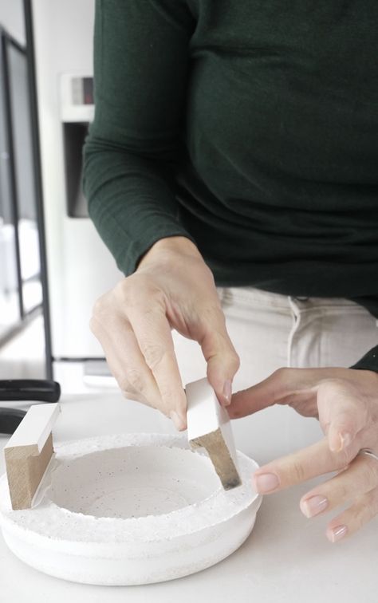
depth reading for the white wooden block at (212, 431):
63 cm
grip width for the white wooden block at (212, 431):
3 cm
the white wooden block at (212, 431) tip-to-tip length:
7 cm
